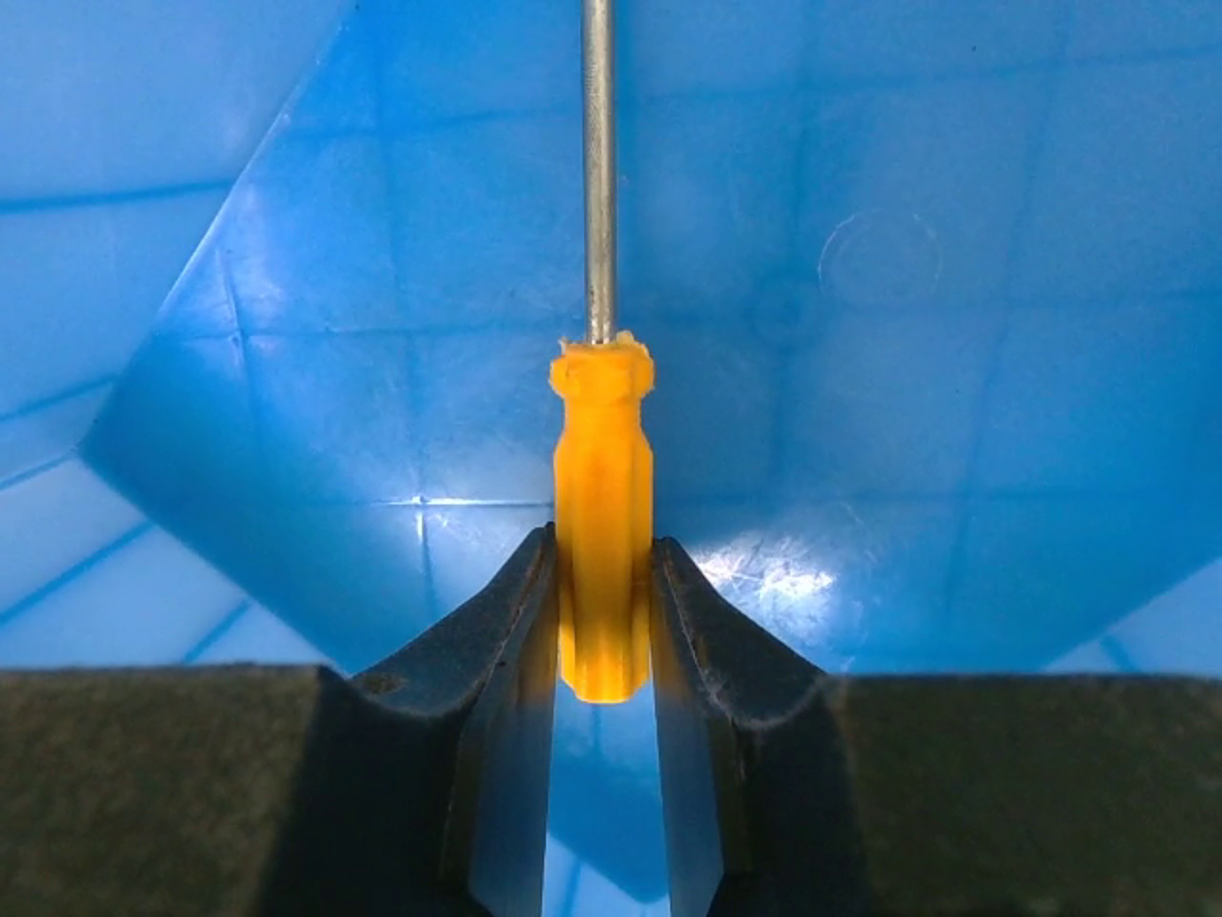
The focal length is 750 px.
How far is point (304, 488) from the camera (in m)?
0.162
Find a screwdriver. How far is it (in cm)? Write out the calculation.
Location: (604, 371)
Edge pixels: (562, 351), (648, 351)
Size in pixels = 648 - 562 = 86 px
Actual size ~ 1.4 cm
Distance from the camera = focal length * actual size / size in pixels = 750 * 1.4 / 86 = 12.2 cm
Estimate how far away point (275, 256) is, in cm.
14.2
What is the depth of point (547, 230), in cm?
13.4
